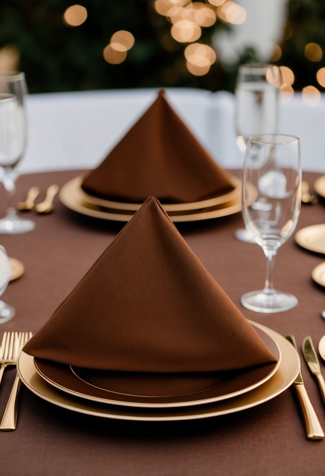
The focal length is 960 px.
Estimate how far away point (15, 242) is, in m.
1.642
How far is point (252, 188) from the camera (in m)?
1.295
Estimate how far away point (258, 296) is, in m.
1.369
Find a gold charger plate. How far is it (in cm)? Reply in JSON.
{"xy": [169, 412], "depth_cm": 100.3}
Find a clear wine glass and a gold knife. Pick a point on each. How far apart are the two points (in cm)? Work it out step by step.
Clear wine glass: at (271, 208), depth ~ 133.8 cm
Gold knife: at (306, 405), depth ~ 105.6 cm
Gap across the image ~ 22.7 cm
Depth gap = 133.8 - 105.6 = 28.2 cm
Straight-line distance = sqrt(gap across the image**2 + depth gap**2) = sqrt(22.7**2 + 28.2**2) = 36.2 cm
